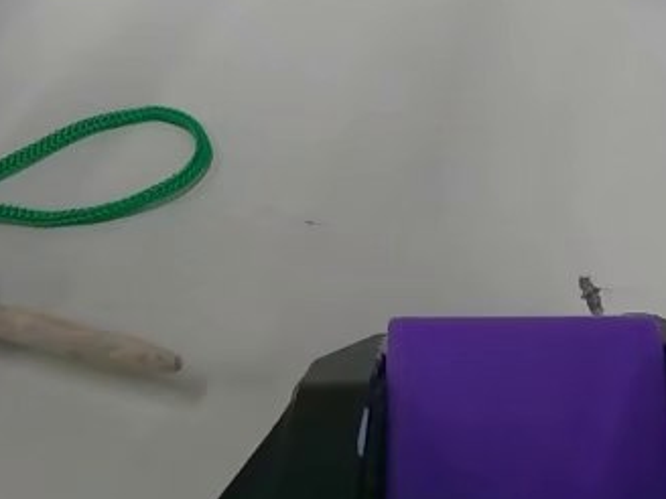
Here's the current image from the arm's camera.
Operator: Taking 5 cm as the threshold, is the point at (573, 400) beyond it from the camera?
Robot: Yes.
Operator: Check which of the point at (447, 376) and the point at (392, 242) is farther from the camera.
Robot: point at (392, 242)
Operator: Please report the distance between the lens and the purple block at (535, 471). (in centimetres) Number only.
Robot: 7.1
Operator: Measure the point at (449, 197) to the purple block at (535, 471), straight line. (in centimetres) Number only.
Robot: 7.6
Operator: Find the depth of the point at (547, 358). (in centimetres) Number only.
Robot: 7.9
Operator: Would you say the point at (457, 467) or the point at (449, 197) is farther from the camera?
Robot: point at (449, 197)
